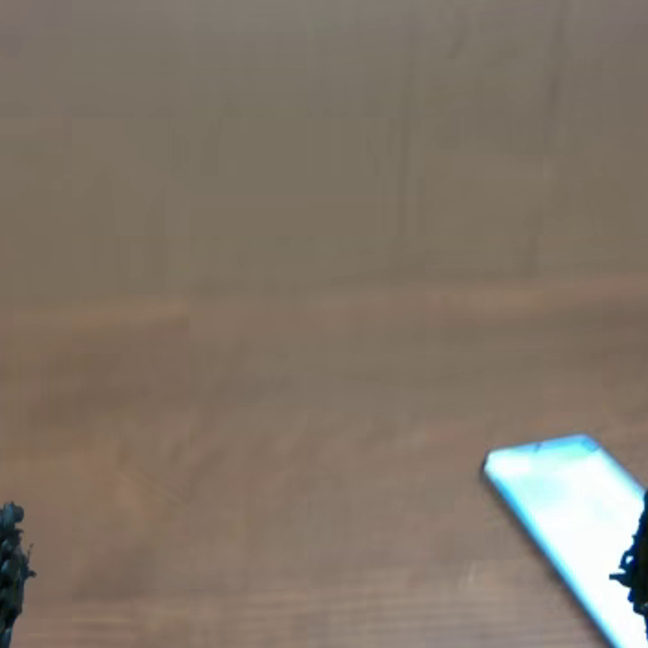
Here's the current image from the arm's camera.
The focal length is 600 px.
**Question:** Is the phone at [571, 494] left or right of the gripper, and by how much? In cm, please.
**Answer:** Maybe 15 cm right.

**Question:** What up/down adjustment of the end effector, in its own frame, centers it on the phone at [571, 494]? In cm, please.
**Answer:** It's 16 cm down in the gripper's frame.

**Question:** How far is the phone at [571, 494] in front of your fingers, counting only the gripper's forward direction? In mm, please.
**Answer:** 195 mm ahead.

